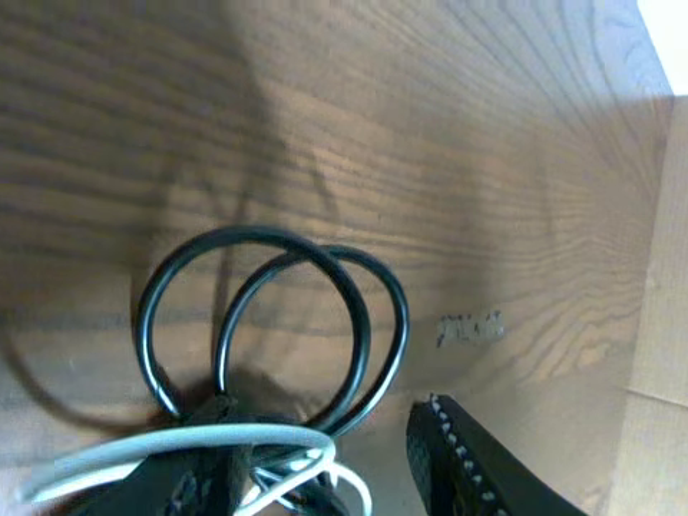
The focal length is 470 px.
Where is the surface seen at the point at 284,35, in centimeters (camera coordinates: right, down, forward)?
(-1.9, -7.1, 14.7)

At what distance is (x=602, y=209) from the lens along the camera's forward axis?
0.444m

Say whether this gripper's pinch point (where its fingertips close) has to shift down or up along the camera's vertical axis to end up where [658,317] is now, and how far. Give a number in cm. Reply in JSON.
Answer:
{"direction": "down", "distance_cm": 4.6}

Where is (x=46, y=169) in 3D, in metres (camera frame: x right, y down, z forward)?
(-0.067, -0.020, 0.102)

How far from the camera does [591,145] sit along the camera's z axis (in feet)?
1.291

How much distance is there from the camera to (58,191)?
10.5cm

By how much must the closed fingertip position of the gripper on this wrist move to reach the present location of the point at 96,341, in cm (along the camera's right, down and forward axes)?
(-5.9, -1.3, 2.0)

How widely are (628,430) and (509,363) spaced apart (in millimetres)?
459

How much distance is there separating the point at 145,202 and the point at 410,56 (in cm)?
13.1

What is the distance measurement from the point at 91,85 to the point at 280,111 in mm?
58

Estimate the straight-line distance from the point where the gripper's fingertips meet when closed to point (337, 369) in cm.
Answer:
9.0

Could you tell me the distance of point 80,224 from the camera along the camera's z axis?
109 mm

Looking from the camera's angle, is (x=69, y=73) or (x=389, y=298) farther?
(x=389, y=298)

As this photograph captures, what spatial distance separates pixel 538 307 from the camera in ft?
1.129

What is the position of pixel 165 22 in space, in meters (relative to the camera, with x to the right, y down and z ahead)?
(-0.046, -0.061, 0.118)

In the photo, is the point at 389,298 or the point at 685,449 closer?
the point at 389,298

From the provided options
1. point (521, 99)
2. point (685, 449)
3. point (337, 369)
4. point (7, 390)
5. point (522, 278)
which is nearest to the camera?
point (7, 390)

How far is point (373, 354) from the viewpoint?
20.1cm

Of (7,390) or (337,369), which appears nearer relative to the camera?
(7,390)

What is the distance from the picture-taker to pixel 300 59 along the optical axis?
15.3 cm

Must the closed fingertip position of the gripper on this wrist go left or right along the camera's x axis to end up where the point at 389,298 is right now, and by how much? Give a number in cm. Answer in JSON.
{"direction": "right", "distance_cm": 2.3}

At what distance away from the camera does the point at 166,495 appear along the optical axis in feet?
0.197

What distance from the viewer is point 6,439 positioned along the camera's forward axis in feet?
0.336

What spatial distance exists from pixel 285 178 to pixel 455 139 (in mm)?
111

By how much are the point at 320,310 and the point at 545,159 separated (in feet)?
0.742

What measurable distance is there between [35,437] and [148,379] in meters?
0.028

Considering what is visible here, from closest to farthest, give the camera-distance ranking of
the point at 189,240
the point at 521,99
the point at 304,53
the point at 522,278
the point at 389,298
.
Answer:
the point at 189,240 → the point at 304,53 → the point at 389,298 → the point at 521,99 → the point at 522,278
